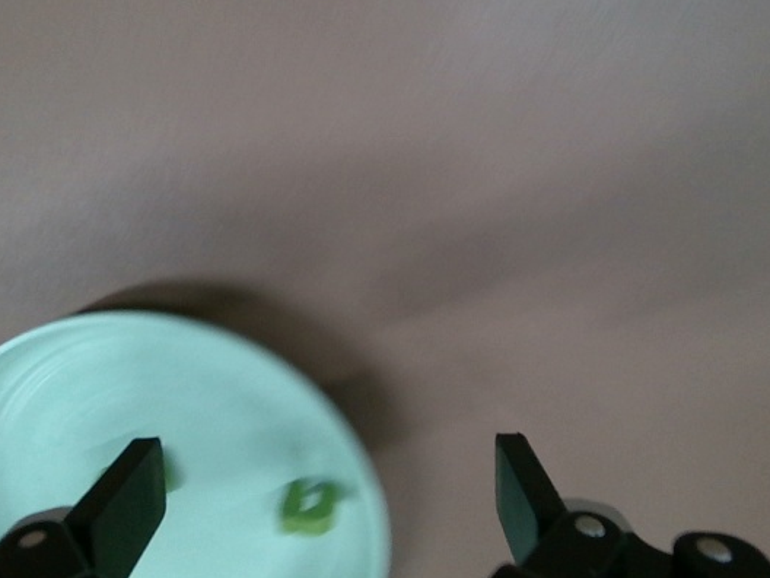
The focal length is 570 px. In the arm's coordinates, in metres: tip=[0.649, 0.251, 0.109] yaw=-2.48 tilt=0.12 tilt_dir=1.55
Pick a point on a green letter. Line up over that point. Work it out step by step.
Green letter: at (311, 508)
Where the gripper would land: (360, 310)
Error right in the image ≈ -0.025 m
Error up in the image ≈ -0.104 m
Image right, in the arm's axes = (cos(yaw), sin(yaw)) = (cos(-2.48), sin(-2.48)) = (-0.789, -0.614)
Image up, in the arm's axes = (-sin(yaw), cos(yaw)) = (0.614, -0.789)
Move = error right × image right + error up × image up = -0.025 × (-0.789, -0.614) + (-0.104) × (0.614, -0.789) = (-0.044, 0.097) m
Target = tip + move = (0.649, 0.251) + (-0.044, 0.097) = (0.605, 0.348) m
Distance to move = √((-0.044)² + 0.097²) = 0.107 m
Lined up before moving (within 0.02 m)? 0.107 ≥ 0.02, so no
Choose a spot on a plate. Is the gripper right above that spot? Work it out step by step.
Plate: at (73, 409)
Where the gripper would land: (360, 310)
Error right in the image ≈ -0.149 m
Error up in the image ≈ -0.054 m
Image right, in the arm's axes = (cos(yaw), sin(yaw)) = (cos(-2.48), sin(-2.48)) = (-0.789, -0.614)
Image up, in the arm's axes = (-sin(yaw), cos(yaw)) = (0.614, -0.789)
Move = error right × image right + error up × image up = -0.149 × (-0.789, -0.614) + (-0.054) × (0.614, -0.789) = (0.084, 0.134) m
Target = tip + move = (0.649, 0.251) + (0.084, 0.134) = (0.733, 0.385) m
Distance to move = √(0.084² + 0.134²) = 0.158 m
Lined up (within 0.02 m)? 0.158 ≥ 0.02, so no
